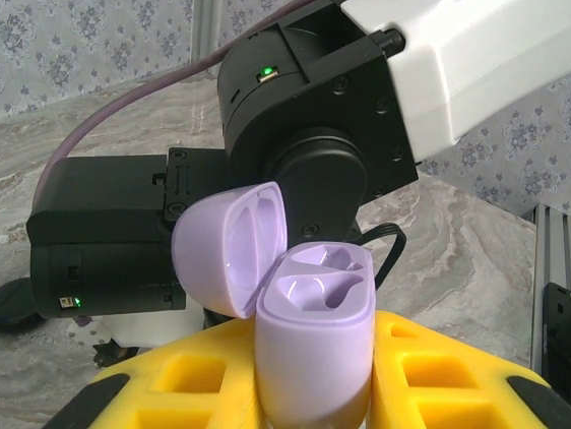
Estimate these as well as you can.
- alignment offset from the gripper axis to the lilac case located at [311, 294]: 0.1 centimetres to the left, then 2.1 centimetres up.
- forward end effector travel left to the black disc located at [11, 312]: 16.7 centimetres.
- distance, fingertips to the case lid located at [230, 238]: 3.8 centimetres.
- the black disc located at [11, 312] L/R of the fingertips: Left.
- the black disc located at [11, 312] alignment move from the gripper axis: 24.1 centimetres to the left, then 15.4 centimetres down.
